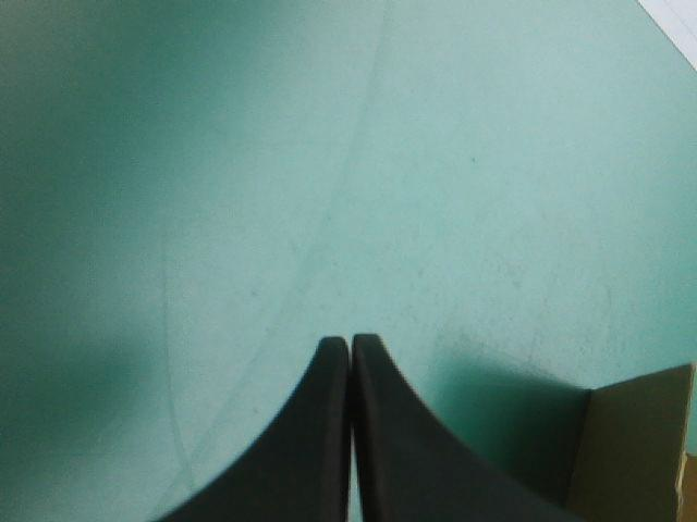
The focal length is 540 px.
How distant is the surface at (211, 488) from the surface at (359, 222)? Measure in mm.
Just about 226 mm.
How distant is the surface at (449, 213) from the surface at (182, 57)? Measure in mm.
Just about 167 mm.
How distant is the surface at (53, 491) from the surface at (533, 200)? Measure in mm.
Just about 295 mm.
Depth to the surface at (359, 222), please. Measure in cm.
The depth is 28.8 cm.
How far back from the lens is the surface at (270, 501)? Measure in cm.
Estimated at 6.2 cm.
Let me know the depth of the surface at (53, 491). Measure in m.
Depth: 0.196 m.
